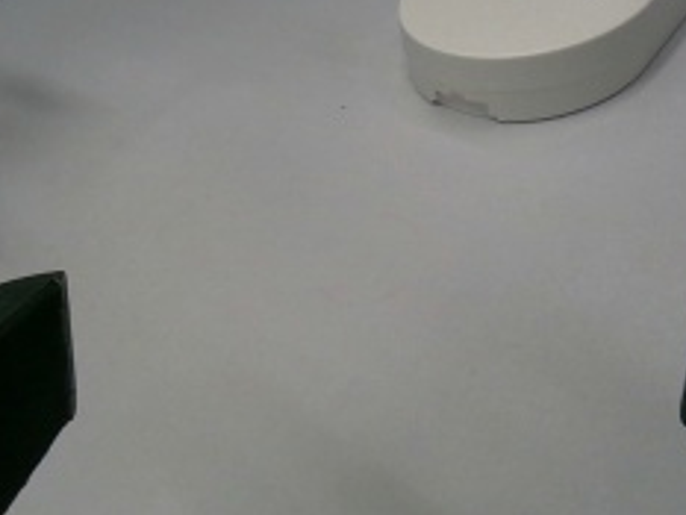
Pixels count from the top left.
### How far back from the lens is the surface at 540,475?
approx. 16.1 centimeters

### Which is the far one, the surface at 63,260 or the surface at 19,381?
the surface at 63,260

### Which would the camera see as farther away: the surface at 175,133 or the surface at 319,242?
the surface at 175,133

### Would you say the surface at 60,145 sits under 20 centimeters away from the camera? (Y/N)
N

